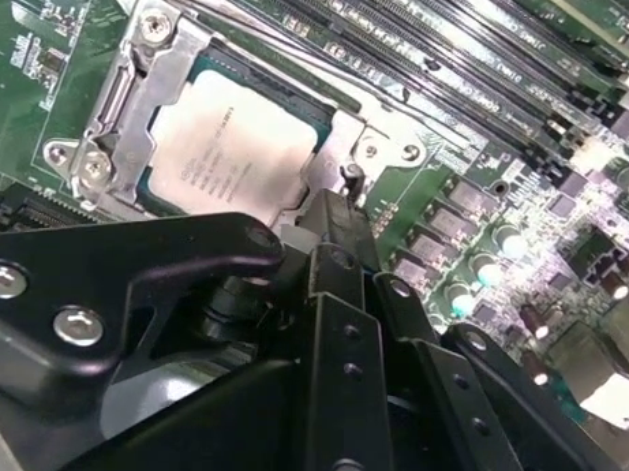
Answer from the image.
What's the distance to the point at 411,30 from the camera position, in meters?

Approximately 0.153 m.

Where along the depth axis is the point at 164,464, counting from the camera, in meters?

It's 0.062 m away.

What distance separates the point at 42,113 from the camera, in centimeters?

About 16.3 cm from the camera.

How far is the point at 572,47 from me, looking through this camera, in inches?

Estimated at 6.1 in.

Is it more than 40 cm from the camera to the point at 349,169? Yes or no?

No.

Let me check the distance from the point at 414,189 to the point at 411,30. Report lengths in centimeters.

Best guess: 4.9 cm.

